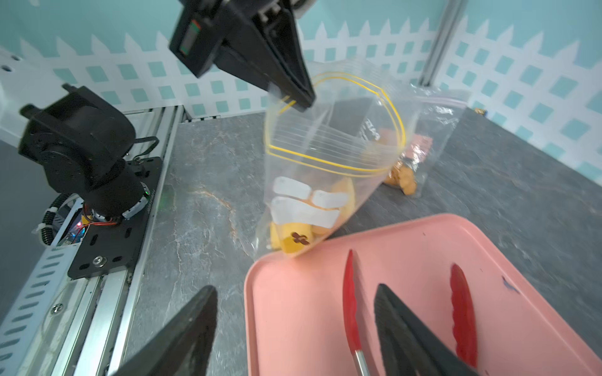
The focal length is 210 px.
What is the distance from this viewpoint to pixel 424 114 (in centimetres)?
32.6

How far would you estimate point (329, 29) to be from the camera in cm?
51.9

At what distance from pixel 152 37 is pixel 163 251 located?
0.425m

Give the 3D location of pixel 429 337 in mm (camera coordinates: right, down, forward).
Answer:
(41, 45, 65)

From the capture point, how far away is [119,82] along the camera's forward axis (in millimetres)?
476

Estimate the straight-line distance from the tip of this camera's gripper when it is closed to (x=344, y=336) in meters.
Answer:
0.154

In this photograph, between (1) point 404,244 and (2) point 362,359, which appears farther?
(1) point 404,244

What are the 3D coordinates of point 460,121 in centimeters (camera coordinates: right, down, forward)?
(38.0, -13.1, 48.7)

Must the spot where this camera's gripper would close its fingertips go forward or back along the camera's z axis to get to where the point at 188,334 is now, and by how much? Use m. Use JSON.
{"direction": "back", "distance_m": 0.023}

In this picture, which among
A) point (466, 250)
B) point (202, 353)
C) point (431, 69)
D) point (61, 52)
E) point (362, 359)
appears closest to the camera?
point (202, 353)

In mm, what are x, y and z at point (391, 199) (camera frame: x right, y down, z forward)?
(151, 25, 333)

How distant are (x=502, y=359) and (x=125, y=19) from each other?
2.390 ft

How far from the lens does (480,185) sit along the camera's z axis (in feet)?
1.152

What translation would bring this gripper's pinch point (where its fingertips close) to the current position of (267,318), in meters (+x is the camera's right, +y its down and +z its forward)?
(-0.031, 0.081, 0.124)

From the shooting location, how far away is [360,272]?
0.826 feet

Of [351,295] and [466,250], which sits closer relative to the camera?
[351,295]

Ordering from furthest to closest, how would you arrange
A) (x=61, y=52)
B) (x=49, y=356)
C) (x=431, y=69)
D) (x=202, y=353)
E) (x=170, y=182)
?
1. (x=431, y=69)
2. (x=61, y=52)
3. (x=170, y=182)
4. (x=49, y=356)
5. (x=202, y=353)

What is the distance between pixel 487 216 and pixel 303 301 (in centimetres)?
29.4

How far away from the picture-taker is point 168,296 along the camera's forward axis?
23.6cm

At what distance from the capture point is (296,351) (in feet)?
0.660

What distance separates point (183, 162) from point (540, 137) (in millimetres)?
730

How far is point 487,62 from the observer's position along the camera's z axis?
1.691 ft

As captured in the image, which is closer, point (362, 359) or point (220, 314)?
point (362, 359)

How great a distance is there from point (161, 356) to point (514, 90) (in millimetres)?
713

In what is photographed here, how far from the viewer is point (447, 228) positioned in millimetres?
291

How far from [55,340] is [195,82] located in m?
0.484

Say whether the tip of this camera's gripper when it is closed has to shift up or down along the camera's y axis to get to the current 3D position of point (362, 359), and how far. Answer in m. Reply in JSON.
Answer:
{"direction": "down", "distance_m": 0.090}
